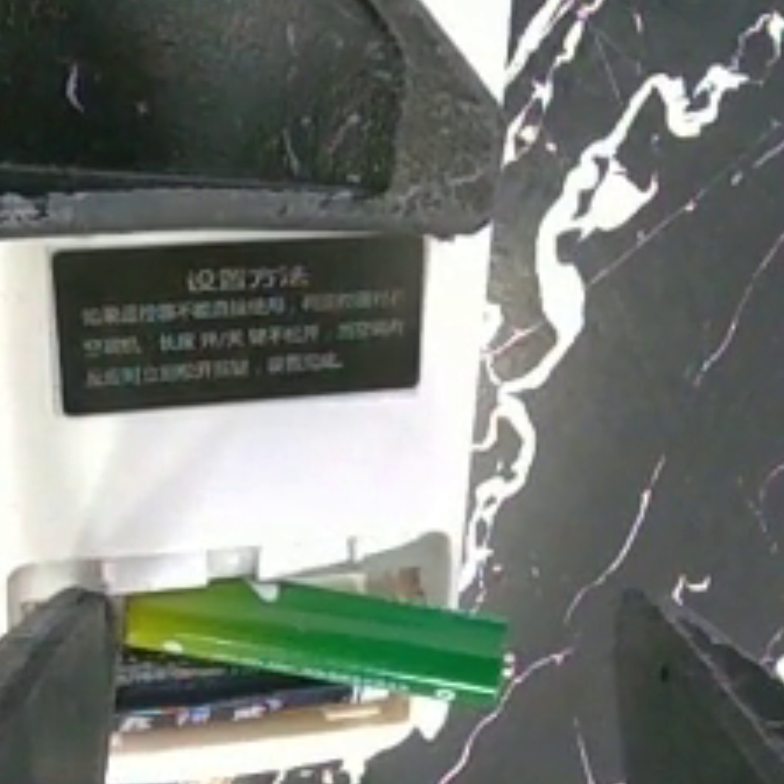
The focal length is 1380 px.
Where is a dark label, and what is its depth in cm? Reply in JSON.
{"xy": [257, 316], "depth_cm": 13.6}
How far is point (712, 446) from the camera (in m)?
0.39
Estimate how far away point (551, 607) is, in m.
0.39
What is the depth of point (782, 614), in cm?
41.5
